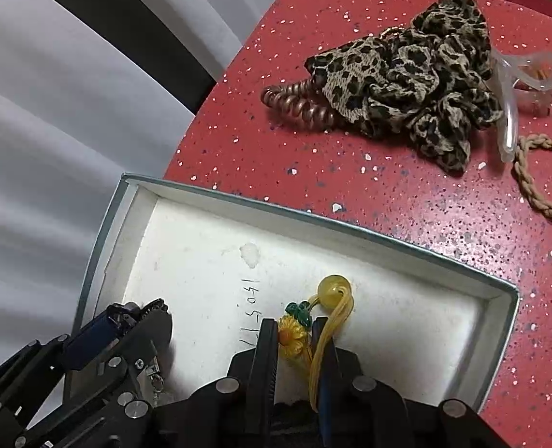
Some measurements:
Which sits in front relative to the camera, the point at column 370, row 59 or the point at column 301, row 155?
point at column 370, row 59
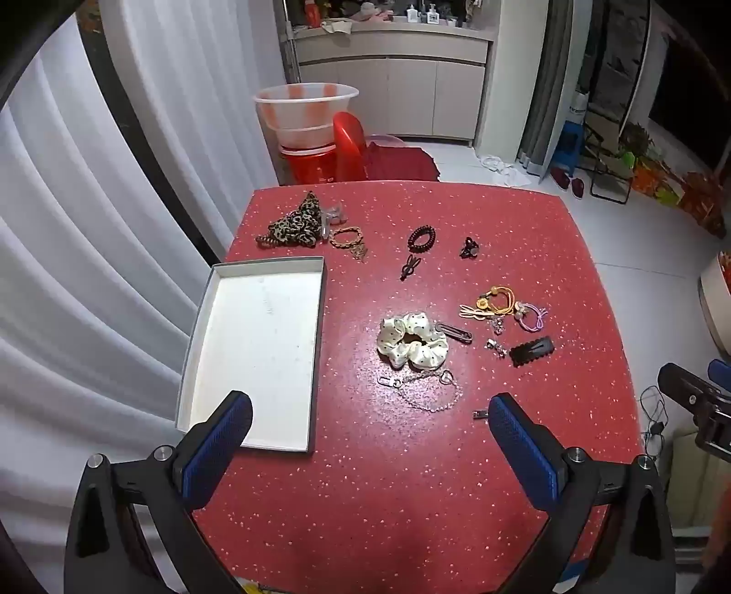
Which sits in front relative to the camera, the point at column 568, row 236 or the point at column 351, row 99?
point at column 568, row 236
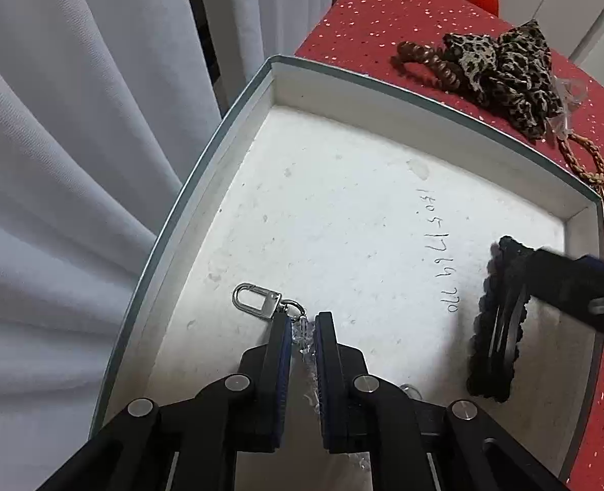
Which sits in front relative to the camera, the point at column 251, row 322 or the point at column 302, row 118?
point at column 251, row 322
